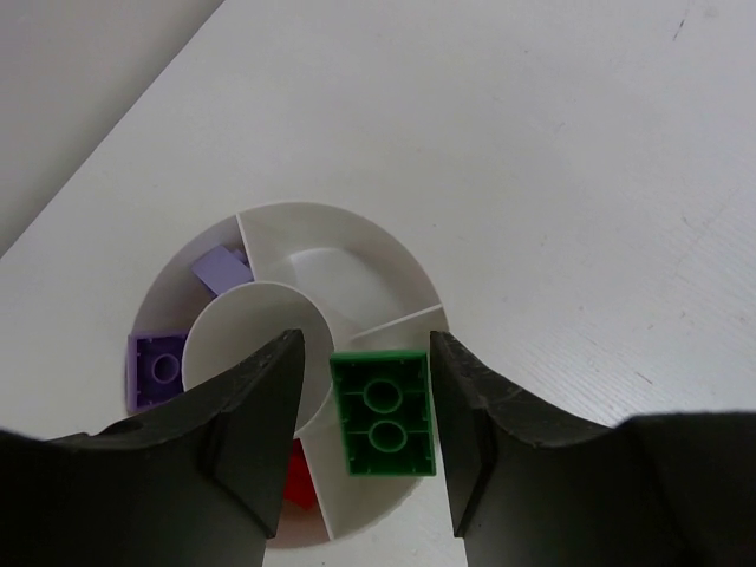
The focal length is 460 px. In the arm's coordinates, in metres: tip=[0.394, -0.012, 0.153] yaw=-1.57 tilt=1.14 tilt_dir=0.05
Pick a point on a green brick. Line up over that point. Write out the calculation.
Green brick: pixel (380, 414)
Going straight down, the gripper lands at: (379, 355)
Offset right in the picture ≈ 0.005 m
Offset up in the picture ≈ -0.023 m
Picture right, in the arm's axes = (cos(yaw), sin(yaw)) = (cos(-1.57), sin(-1.57)) = (0.001, -1.000)
Picture up, in the arm's axes = (-sin(yaw), cos(yaw)) = (1.000, 0.001)
Move = offset right * picture right + offset up * picture up = 0.005 * (0.001, -1.000) + (-0.023) * (1.000, 0.001) = (-0.023, -0.005) m
Target = tip + move = (0.394, -0.012) + (-0.023, -0.005) = (0.371, -0.017) m
Length of the move = sqrt((-0.023)^2 + (-0.005)^2) = 0.024 m
Lined up before the move (within 0.02 m)? 0.024 >= 0.02, so no
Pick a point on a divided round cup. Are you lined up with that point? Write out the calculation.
Divided round cup: pixel (344, 269)
Going straight down, the gripper lands at: (379, 355)
Offset right in the picture ≈ -0.031 m
Offset up in the picture ≈ 0.061 m
Picture right, in the arm's axes = (cos(yaw), sin(yaw)) = (cos(-1.57), sin(-1.57)) = (0.001, -1.000)
Picture up, in the arm's axes = (-sin(yaw), cos(yaw)) = (1.000, 0.001)
Move = offset right * picture right + offset up * picture up = -0.031 * (0.001, -1.000) + 0.061 * (1.000, 0.001) = (0.061, 0.031) m
Target = tip + move = (0.394, -0.012) + (0.061, 0.031) = (0.455, 0.019) m
Length of the move = sqrt(0.061^2 + 0.031^2) = 0.068 m
Lined up (within 0.02 m)? 0.068 >= 0.02, so no
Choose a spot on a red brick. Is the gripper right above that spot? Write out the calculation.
Red brick: pixel (301, 478)
Going straight down, the gripper lands at: (379, 355)
Offset right in the picture ≈ -0.037 m
Offset up in the picture ≈ -0.051 m
Picture right, in the arm's axes = (cos(yaw), sin(yaw)) = (cos(-1.57), sin(-1.57)) = (0.001, -1.000)
Picture up, in the arm's axes = (-sin(yaw), cos(yaw)) = (1.000, 0.001)
Move = offset right * picture right + offset up * picture up = -0.037 * (0.001, -1.000) + (-0.051) * (1.000, 0.001) = (-0.051, 0.037) m
Target = tip + move = (0.394, -0.012) + (-0.051, 0.037) = (0.343, 0.025) m
Length of the move = sqrt((-0.051)^2 + 0.037^2) = 0.063 m
Lined up (within 0.02 m)? 0.063 >= 0.02, so no
